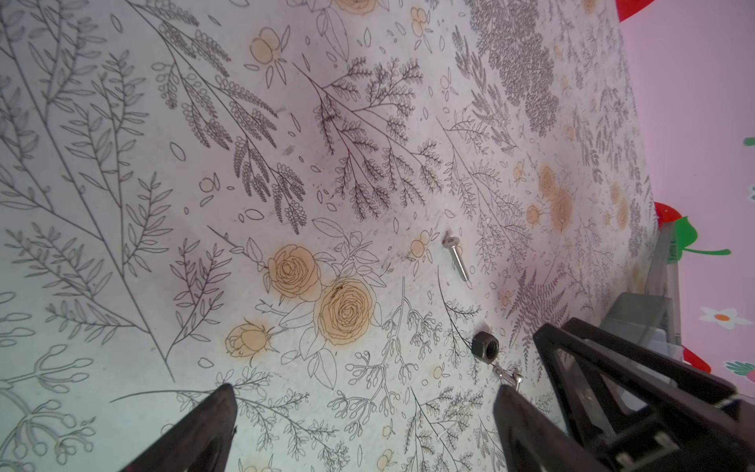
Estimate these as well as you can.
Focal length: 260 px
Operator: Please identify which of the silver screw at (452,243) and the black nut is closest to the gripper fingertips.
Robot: The silver screw
